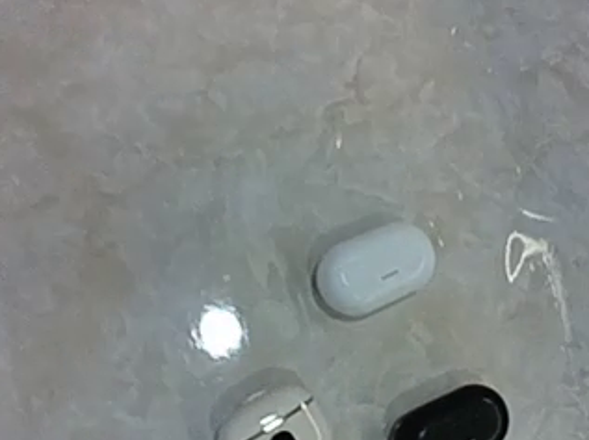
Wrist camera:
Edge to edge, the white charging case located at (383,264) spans 3.9 cm.
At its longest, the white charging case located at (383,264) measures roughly 6.7 cm.
